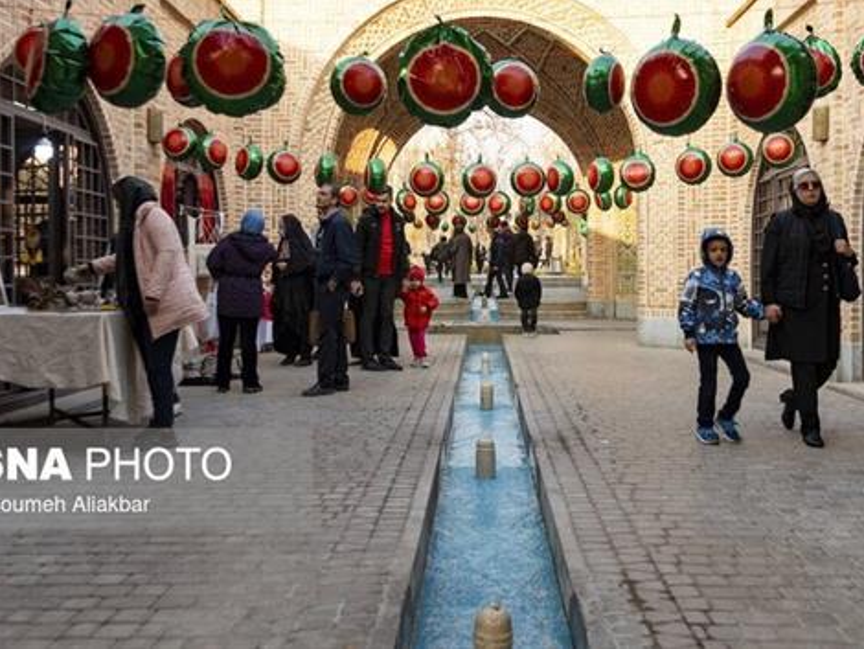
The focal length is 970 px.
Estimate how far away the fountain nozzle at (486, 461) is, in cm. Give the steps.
Opposite edges: (485, 438), (485, 479)
True size ≈ 26.9 cm
Size in pixels = 479 - 438 = 41 px
Distance from the camera = focal length × true size / size in pixels = 970 × 26.9 / 41 = 636.4 cm
